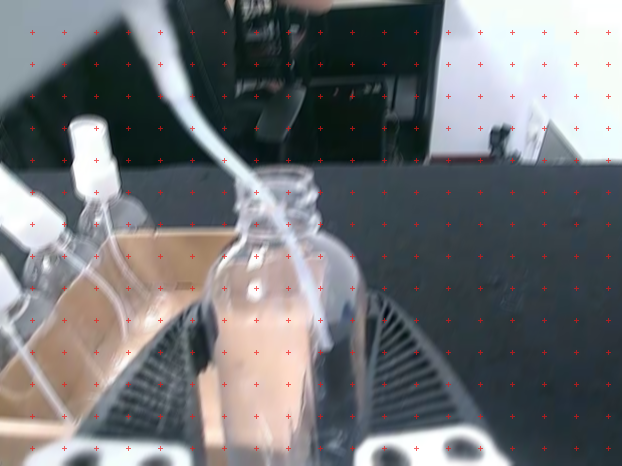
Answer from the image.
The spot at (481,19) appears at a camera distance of 1752 millimeters.
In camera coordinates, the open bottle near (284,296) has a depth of 113 millimeters.
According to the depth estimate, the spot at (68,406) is 256 millimeters from the camera.
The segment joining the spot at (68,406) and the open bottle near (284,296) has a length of 209 millimeters.
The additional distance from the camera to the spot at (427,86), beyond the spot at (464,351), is 1738 millimeters.
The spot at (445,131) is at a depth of 2072 millimeters.
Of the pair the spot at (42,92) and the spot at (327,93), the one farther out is the spot at (327,93).
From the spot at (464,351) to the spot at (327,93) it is 1774 millimeters.
